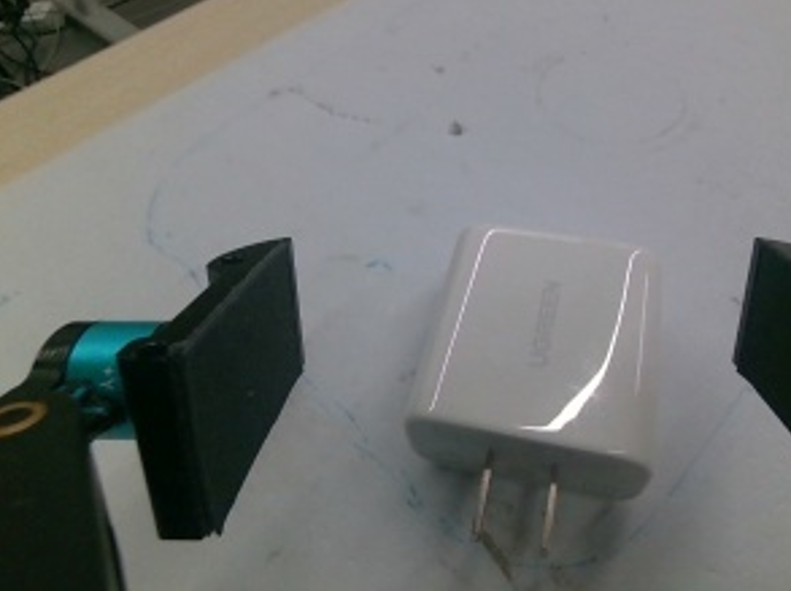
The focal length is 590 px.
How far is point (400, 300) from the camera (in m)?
0.156
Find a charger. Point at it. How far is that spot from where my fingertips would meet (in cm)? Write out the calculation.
Where the fingertips would meet: pixel (517, 306), depth ~ 11.4 cm
Charger: pixel (533, 395), depth ~ 11.0 cm
Forward = object depth - fingertip depth = 11.0 - 11.4 = -0.4 cm
Right of the fingertips ~ 0.3 cm
Down from the fingertips ~ 1.7 cm
Straight-line distance = sqrt(forward**2 + right**2 + down**2) = sqrt((-0.4)**2 + 0.3**2 + 1.7**2) = 1.8 cm
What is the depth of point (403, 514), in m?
0.124
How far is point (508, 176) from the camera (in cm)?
18.1
